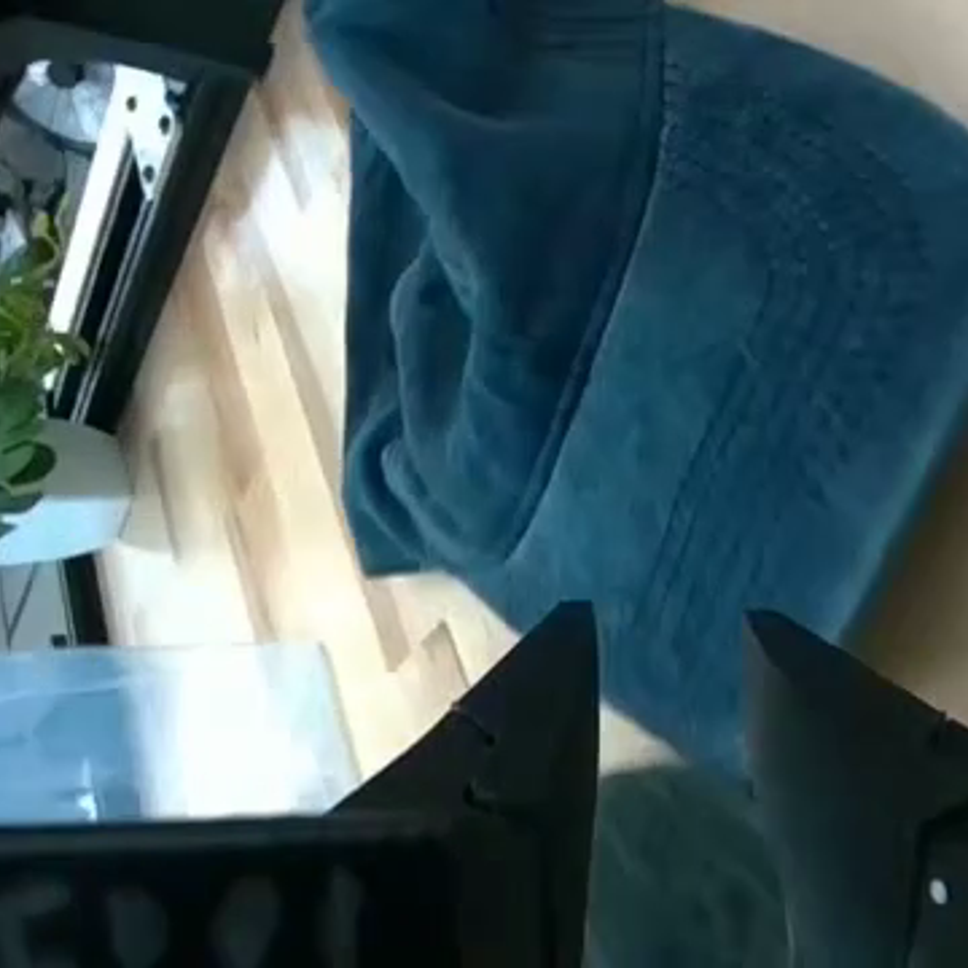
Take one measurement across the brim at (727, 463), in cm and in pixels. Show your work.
Real size: about 13.5 cm
Edges: (637, 719), (867, 73)
Apparent size = sqrt((867 - 637)^2 + (719 - 73)^2) = 686 px
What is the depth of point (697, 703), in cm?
17.3
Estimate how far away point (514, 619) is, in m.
0.221
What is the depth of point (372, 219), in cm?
28.0
